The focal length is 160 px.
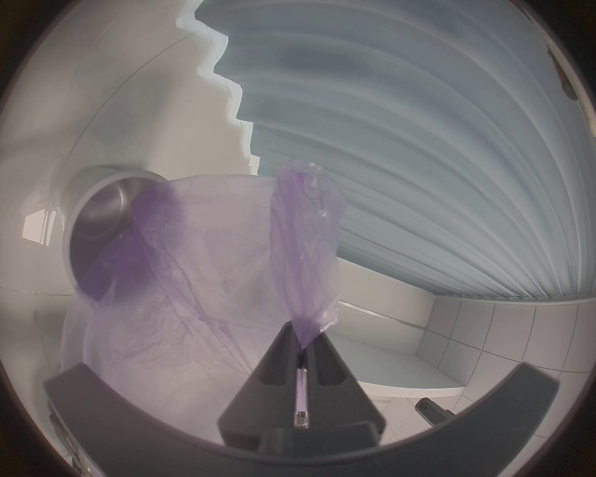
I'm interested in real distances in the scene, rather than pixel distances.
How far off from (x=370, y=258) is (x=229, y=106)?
172.4cm

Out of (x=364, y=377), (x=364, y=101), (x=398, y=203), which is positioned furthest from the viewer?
(x=364, y=377)

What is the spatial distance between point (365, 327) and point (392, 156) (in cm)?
248.2

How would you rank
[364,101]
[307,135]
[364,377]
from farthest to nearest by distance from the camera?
1. [364,377]
2. [307,135]
3. [364,101]

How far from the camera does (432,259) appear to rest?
0.993 meters

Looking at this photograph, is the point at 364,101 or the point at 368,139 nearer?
the point at 364,101

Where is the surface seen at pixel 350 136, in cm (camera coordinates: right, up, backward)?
(18.2, 34.7, -47.4)

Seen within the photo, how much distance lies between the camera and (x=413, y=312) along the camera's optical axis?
2.078 m

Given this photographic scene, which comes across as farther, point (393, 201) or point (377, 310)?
point (377, 310)

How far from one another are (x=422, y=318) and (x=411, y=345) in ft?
1.599

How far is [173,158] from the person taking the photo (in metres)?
0.393

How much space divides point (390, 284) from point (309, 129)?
8.074 ft

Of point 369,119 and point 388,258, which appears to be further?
point 388,258

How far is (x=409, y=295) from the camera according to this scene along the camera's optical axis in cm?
213.3

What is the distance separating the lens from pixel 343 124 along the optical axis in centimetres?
46.1

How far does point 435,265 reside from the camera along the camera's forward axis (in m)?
1.053

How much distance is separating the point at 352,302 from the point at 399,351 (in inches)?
47.58

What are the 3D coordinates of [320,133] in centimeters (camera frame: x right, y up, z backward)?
(8.1, 36.4, -49.4)

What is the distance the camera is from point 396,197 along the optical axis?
2.123 feet

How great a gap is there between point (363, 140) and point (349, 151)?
0.064 m

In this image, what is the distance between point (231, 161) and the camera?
26.72 inches

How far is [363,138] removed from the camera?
46.5 cm

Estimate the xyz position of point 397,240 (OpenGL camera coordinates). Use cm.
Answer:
(69.6, -1.2, -100.2)
